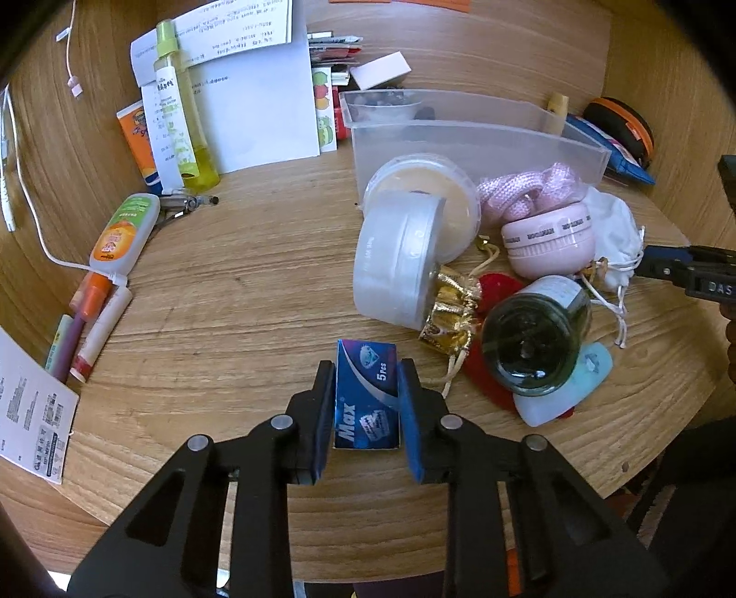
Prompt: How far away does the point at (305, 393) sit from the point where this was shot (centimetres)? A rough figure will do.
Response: Approximately 9 cm.

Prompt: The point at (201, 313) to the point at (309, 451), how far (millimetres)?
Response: Somewhere around 130 mm.

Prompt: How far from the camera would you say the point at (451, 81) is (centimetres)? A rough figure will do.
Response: It's 33 cm away.

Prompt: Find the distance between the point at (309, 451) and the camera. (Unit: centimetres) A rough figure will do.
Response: Approximately 7 cm.

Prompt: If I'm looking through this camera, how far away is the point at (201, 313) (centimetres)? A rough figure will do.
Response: The depth is 16 cm.

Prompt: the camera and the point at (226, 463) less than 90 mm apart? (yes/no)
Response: yes

